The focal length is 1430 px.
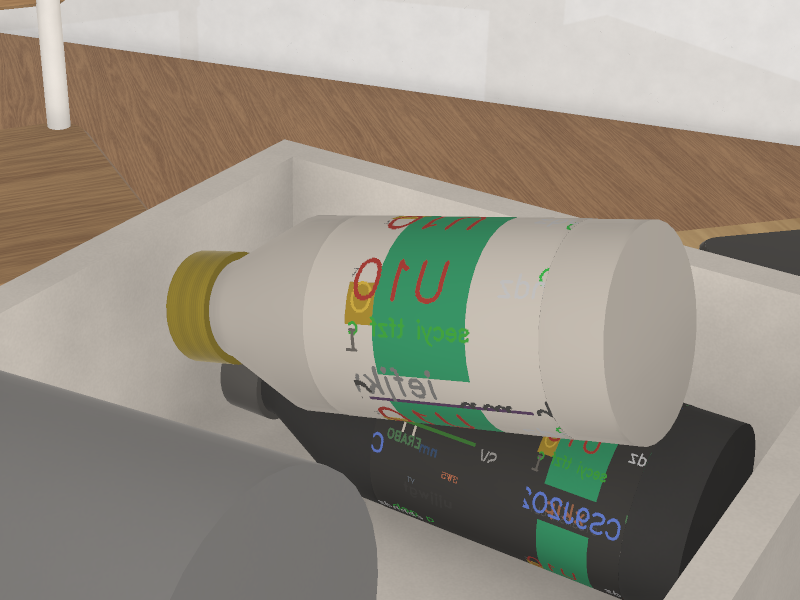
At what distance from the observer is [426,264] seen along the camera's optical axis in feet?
1.052

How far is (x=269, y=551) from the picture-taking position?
23.9 cm

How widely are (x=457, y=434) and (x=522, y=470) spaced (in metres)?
0.020

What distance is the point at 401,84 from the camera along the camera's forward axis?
10.697 feet

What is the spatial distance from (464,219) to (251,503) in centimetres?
11.9

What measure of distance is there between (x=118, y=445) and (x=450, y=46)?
299.7cm

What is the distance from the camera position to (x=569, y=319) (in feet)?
0.975

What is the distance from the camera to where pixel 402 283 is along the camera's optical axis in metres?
0.322

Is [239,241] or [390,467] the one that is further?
[239,241]

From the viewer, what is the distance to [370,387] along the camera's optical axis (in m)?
0.331

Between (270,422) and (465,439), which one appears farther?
(270,422)

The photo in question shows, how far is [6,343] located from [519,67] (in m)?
2.865

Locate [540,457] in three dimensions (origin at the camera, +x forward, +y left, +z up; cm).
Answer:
(35.4, -3.5, -3.9)

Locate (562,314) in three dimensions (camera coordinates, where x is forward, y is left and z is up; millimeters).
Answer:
(298, -34, -3)

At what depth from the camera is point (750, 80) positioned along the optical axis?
9.827 feet

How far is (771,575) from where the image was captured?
0.291 m

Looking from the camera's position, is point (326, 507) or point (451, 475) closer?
point (326, 507)

